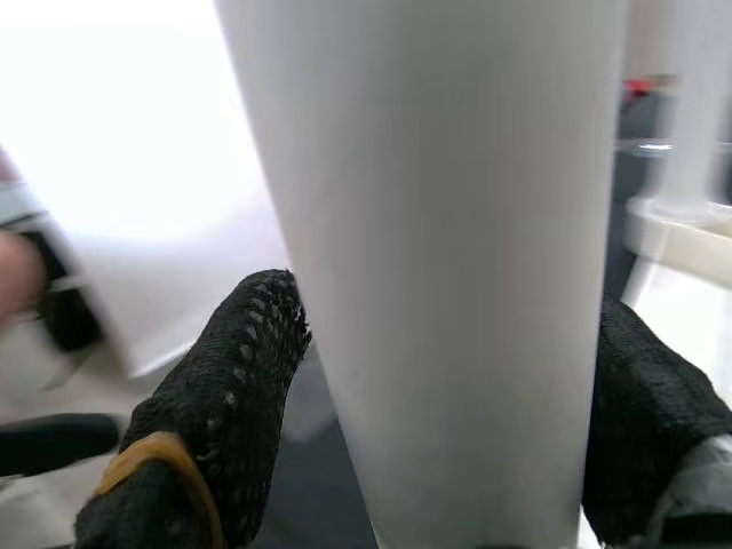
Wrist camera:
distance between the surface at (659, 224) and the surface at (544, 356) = 0.37 m
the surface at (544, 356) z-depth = 0.05 m
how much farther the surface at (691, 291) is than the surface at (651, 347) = 0.26 m
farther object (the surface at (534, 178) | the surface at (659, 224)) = the surface at (659, 224)
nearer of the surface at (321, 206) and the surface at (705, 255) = the surface at (321, 206)
